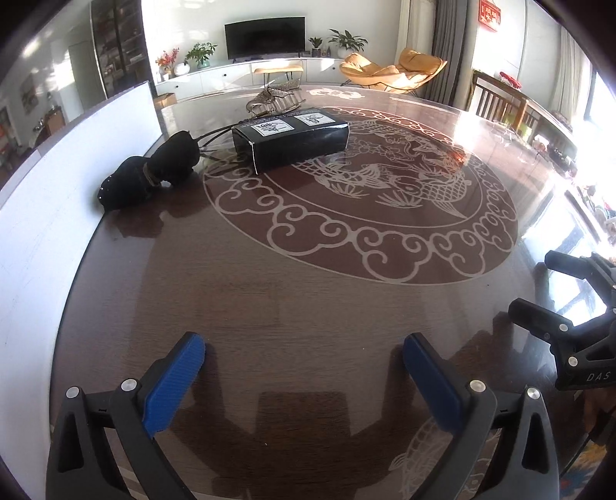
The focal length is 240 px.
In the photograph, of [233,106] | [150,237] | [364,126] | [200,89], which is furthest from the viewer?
[200,89]

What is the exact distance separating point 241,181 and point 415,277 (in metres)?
0.162

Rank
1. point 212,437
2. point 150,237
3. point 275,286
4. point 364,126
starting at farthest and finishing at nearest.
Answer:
point 364,126, point 150,237, point 275,286, point 212,437

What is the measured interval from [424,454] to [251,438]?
8.7 cm

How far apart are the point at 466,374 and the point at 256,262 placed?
0.477 ft

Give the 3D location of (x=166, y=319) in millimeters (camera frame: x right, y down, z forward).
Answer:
(-81, 31, 124)

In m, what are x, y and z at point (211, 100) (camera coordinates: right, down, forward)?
(-0.195, -0.360, 0.393)

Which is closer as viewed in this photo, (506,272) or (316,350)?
(316,350)

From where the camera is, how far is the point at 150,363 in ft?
0.352

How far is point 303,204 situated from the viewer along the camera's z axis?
17.7 centimetres

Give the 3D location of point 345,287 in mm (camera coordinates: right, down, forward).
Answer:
(25, 12, 136)

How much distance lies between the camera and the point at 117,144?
0.185 m

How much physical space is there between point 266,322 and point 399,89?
2091mm

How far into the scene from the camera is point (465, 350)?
0.360 ft

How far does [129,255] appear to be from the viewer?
5.98 inches

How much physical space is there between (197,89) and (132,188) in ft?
9.481

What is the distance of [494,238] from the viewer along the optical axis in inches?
6.33

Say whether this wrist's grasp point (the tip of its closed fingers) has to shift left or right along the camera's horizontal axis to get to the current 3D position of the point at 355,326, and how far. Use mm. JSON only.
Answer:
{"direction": "right", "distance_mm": 29}

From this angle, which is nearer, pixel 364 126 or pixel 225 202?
pixel 225 202

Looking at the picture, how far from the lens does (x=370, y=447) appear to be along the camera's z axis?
0.086 meters

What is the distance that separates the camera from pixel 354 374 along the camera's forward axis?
108 millimetres

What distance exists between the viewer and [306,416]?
0.096m

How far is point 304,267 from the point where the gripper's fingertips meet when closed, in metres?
0.037

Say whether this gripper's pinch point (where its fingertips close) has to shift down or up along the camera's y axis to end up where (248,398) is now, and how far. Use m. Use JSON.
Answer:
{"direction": "down", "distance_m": 0.029}

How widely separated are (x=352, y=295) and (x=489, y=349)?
0.098m

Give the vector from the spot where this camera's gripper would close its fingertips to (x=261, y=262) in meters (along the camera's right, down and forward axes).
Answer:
(-0.025, -0.038, 0.016)
